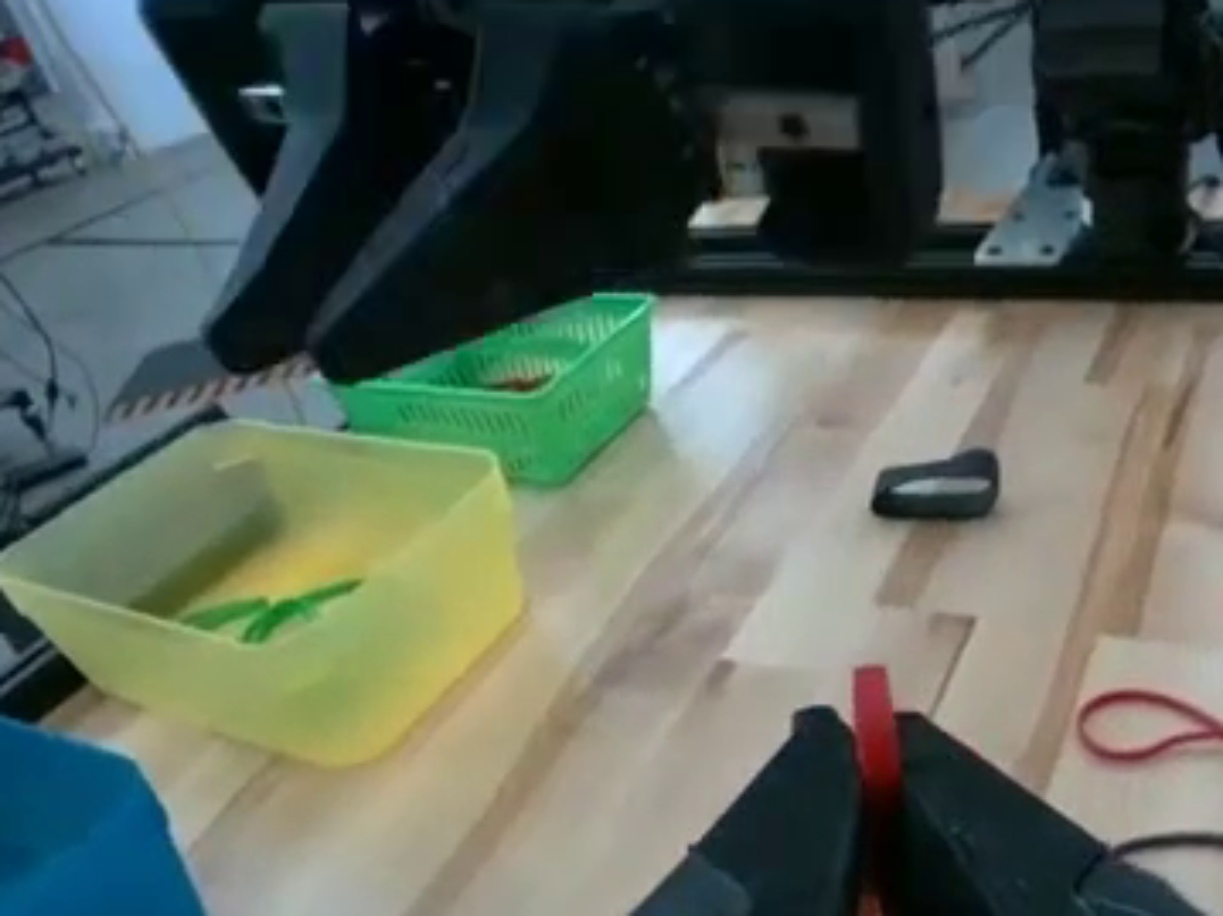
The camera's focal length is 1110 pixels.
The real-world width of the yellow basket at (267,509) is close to 207 mm.
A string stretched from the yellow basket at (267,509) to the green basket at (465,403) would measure 109 mm.
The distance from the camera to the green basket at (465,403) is 524 mm.
